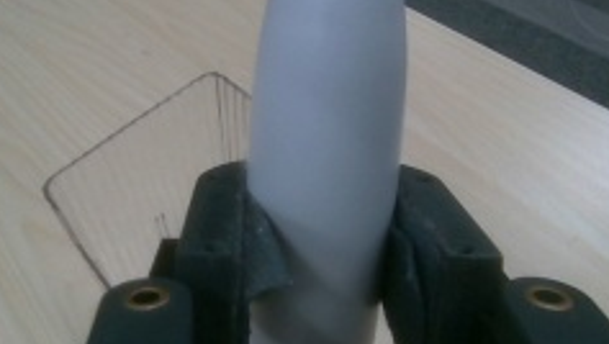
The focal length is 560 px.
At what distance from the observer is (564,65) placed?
1447mm

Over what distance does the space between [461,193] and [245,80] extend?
17.6 cm

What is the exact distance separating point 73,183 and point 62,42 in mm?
273

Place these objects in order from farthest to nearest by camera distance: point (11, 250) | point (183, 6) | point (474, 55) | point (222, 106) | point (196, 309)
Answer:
point (183, 6)
point (474, 55)
point (11, 250)
point (222, 106)
point (196, 309)

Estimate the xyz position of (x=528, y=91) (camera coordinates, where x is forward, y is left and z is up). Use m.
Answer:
(0.421, -0.162, 0.059)

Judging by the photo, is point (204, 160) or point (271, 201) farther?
point (204, 160)

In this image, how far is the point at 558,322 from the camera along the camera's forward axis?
0.067m

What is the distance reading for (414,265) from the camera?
0.083 meters

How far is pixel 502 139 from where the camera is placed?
0.387 m

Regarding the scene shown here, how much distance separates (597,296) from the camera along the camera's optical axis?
1.022ft

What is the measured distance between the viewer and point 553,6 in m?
1.614

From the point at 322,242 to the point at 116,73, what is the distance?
381 millimetres

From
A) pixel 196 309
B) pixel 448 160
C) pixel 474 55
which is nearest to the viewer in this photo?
pixel 196 309

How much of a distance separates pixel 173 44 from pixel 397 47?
39.6cm

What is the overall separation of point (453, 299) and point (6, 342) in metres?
0.278

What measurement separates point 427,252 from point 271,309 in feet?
0.089

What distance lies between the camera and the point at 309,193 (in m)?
0.082

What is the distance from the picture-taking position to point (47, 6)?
1.580ft

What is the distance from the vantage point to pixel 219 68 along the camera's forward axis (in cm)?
43.0

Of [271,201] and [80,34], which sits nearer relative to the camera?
[271,201]

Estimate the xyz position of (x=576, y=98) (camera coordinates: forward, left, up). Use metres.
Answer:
(0.418, -0.196, 0.053)

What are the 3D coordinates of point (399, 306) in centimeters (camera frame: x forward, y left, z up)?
(8.6, -1.4, -2.0)

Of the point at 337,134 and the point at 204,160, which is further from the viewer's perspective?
the point at 204,160
